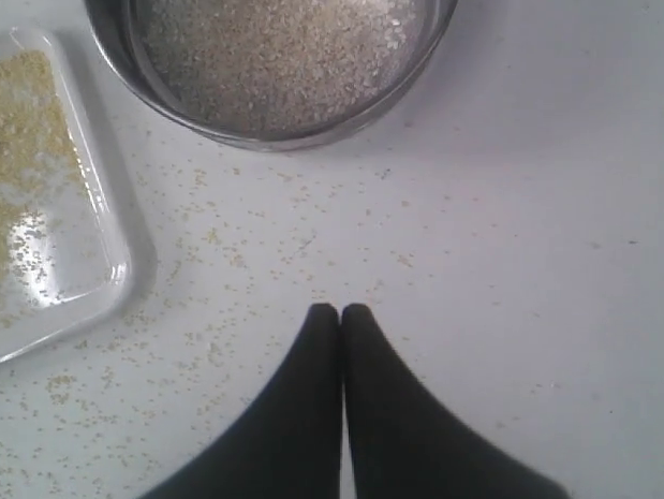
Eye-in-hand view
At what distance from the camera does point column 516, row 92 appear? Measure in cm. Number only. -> 30.6
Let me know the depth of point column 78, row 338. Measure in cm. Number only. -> 31.0
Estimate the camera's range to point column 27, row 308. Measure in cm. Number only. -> 31.0
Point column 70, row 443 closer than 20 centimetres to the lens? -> no
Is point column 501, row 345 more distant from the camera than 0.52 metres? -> no
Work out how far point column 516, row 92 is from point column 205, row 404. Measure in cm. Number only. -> 25.2
